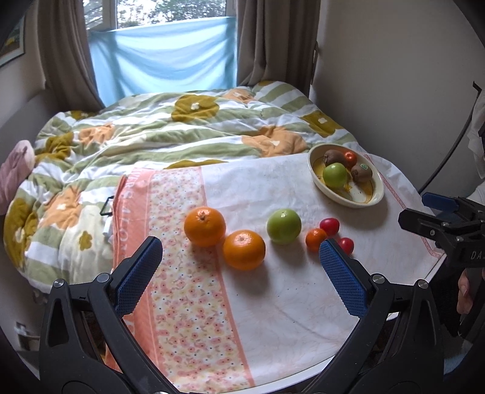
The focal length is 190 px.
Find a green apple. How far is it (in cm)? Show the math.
Pixel: (283, 226)
Edge pixels: (266, 226), (301, 226)
Apparent size = 301 − 266 = 35 px
True size ≈ 5.1 cm
Depth = focal length × true size / apparent size = 190 × 5.1 / 35 = 27.7 cm
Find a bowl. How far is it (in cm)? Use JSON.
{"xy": [356, 195], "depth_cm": 34.9}
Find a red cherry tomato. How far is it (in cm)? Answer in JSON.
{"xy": [330, 225], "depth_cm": 28.0}
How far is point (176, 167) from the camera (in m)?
0.656
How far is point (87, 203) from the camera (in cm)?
51.5
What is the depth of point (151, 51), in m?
1.000
